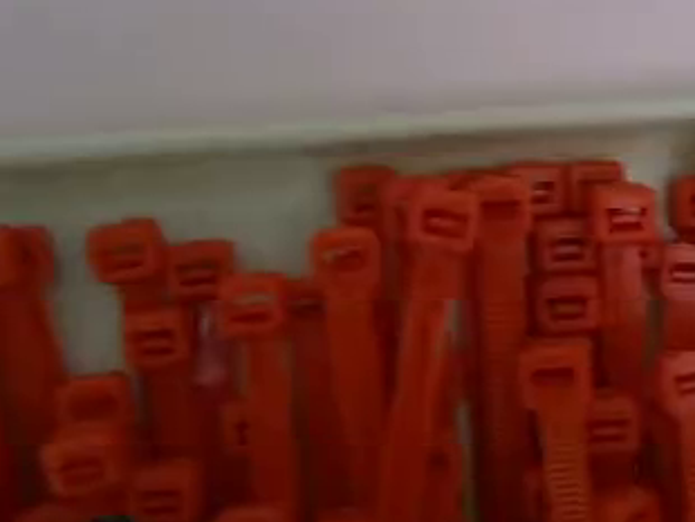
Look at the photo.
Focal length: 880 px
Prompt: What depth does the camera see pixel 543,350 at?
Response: 119 millimetres

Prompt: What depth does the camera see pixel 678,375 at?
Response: 117 millimetres

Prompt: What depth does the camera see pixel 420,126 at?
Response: 124 millimetres

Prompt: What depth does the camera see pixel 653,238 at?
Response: 124 millimetres

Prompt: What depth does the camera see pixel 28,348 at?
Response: 128 millimetres

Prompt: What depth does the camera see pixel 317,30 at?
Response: 135 millimetres

